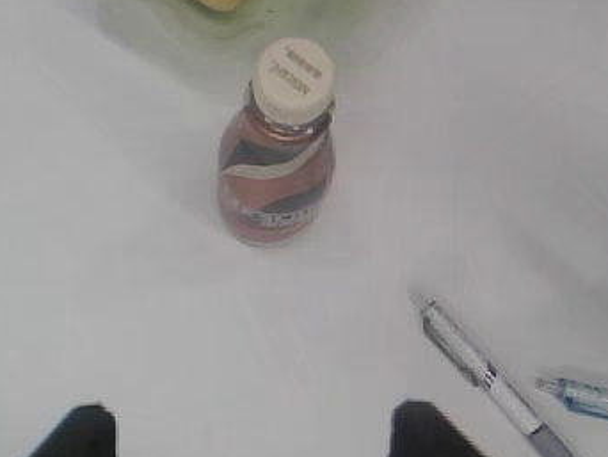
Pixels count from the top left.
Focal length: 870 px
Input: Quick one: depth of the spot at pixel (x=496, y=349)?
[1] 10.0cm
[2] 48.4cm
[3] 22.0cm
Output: [2] 48.4cm
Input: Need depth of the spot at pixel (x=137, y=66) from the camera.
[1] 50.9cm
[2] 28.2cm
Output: [1] 50.9cm
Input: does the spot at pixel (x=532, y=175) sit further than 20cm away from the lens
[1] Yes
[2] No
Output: [1] Yes
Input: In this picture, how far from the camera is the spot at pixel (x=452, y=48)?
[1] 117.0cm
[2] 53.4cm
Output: [2] 53.4cm
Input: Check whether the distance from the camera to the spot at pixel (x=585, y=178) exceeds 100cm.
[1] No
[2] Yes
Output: [1] No
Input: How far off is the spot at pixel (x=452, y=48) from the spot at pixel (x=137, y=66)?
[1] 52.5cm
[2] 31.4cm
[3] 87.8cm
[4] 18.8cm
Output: [4] 18.8cm
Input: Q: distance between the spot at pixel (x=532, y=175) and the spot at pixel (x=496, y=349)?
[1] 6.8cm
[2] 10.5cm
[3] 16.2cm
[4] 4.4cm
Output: [2] 10.5cm
